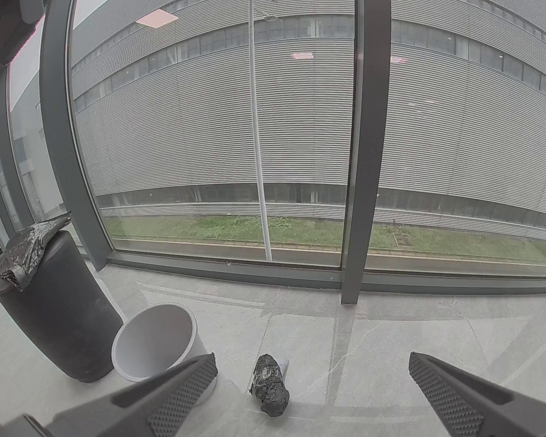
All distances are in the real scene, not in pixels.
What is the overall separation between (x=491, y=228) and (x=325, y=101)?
2.710ft

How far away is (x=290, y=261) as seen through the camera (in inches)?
35.28

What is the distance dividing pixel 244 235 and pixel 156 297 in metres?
0.51

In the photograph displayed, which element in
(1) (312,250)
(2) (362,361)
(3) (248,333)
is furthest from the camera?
(1) (312,250)

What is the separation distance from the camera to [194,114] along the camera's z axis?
0.74 meters

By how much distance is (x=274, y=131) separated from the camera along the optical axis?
69.1 cm

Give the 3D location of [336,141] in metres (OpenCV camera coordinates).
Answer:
(0.198, -0.257, 0.649)

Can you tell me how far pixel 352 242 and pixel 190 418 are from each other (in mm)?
705

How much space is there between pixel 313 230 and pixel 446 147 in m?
0.58

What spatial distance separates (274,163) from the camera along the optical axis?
0.74 meters

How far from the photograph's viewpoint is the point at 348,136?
2.069 feet

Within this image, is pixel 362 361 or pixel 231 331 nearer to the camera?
pixel 362 361

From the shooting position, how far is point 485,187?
53.1 centimetres

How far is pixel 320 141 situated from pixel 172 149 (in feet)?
1.91

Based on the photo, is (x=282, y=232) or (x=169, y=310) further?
(x=282, y=232)

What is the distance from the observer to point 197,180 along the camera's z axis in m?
0.85

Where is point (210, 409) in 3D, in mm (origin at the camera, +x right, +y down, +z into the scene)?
(-198, 510, 426)

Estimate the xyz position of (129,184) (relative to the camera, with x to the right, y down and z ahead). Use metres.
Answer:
(-0.724, -0.188, 0.965)

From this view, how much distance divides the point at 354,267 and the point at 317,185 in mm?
312

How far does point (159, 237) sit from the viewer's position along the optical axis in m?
1.05

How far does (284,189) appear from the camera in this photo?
0.77 m

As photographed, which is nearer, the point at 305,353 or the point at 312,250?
the point at 305,353

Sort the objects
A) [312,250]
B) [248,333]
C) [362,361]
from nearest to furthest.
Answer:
1. [362,361]
2. [248,333]
3. [312,250]
